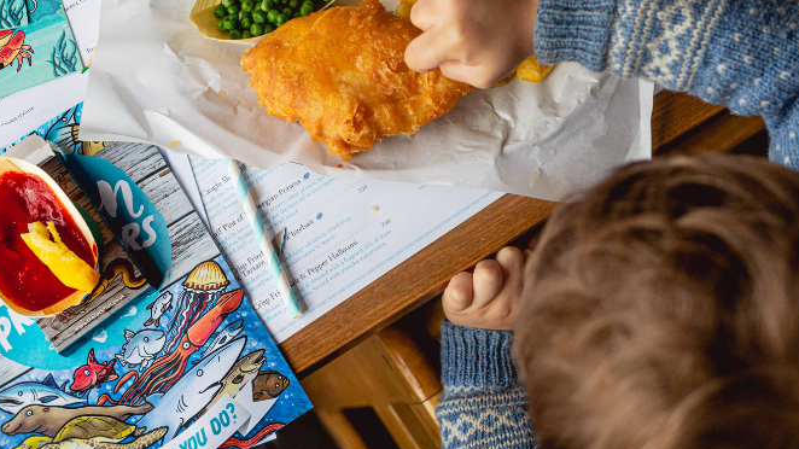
- In this picture, how far from the camera is the battered fish fillet (inches)?
- 18.4 inches
- distance from the battered fish fillet located at (x=348, y=76) to the sweater cuff located at (x=578, y=12) (inches)?
- 6.1 inches
- Report the depth value at the sweater cuff located at (x=578, y=12). Answer in inches.
- 15.5 inches
